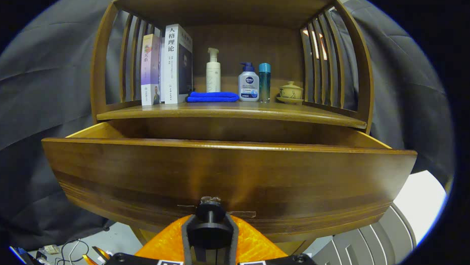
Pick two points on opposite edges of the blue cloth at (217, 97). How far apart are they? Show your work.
True size: about 13.0 cm
Edges: (188, 97), (238, 97)
Size in pixels = 238 - 188 = 50 px
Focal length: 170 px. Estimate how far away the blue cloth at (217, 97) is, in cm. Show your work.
Distance = focal length * true size / size in pixels = 170 * 13.0 / 50 = 44.2 cm
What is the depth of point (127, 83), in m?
0.378
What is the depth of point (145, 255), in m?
0.075
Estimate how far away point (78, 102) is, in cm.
60.5
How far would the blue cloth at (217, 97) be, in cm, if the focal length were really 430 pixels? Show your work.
Distance = focal length * true size / size in pixels = 430 * 13.0 / 50 = 111.8 cm
